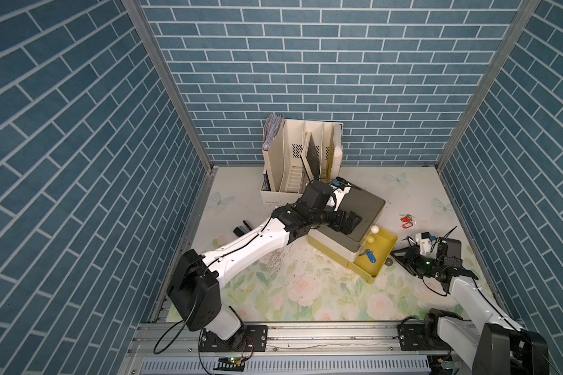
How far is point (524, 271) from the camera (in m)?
0.775
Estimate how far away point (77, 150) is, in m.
0.573
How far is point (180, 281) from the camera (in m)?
0.444
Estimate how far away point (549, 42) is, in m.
0.692
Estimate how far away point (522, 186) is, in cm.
78.0
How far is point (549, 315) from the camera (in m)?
0.692
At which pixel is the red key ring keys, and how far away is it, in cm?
(407, 218), 104.6 cm
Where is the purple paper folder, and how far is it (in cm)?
(273, 123), 96.5 cm
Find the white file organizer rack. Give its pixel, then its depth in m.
(301, 152), 0.993 m
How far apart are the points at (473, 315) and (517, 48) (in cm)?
85.9
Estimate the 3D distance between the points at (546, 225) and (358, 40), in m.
0.808
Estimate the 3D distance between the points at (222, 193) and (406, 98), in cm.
89.9
